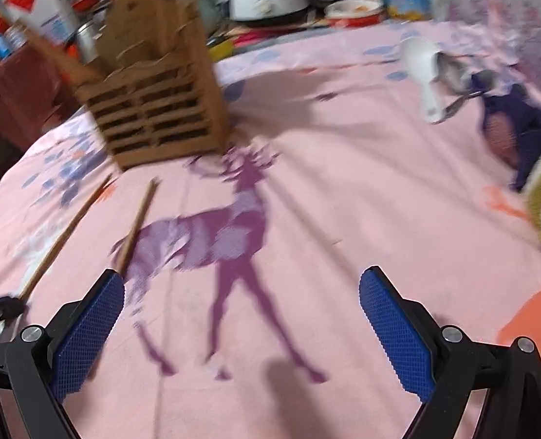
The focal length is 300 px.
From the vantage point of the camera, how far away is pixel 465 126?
0.244m

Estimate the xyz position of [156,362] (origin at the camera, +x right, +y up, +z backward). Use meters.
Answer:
(-0.066, -0.089, -0.158)

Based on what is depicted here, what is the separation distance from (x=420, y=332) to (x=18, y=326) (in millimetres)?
293

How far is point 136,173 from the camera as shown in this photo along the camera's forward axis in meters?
0.315

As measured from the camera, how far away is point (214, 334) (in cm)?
16.6

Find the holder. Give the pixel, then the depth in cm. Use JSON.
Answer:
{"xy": [158, 110], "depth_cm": 27.3}

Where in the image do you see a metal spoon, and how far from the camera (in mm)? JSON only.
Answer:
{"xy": [453, 76], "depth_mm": 291}

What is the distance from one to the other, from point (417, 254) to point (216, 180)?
180 mm

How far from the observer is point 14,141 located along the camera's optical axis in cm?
120.5

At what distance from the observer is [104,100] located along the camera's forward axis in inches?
10.44

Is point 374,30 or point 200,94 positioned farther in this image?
point 374,30

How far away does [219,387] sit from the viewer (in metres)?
0.142

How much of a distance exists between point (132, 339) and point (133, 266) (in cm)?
6.4

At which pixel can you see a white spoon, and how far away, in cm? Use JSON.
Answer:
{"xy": [427, 70], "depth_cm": 32.1}

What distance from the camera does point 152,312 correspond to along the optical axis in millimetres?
184

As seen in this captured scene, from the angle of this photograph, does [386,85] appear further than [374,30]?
No

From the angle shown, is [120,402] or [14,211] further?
[14,211]

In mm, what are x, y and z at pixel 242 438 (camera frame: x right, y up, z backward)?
(-10, -110, -120)

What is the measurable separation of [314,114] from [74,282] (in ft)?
0.950

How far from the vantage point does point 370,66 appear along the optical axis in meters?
0.376
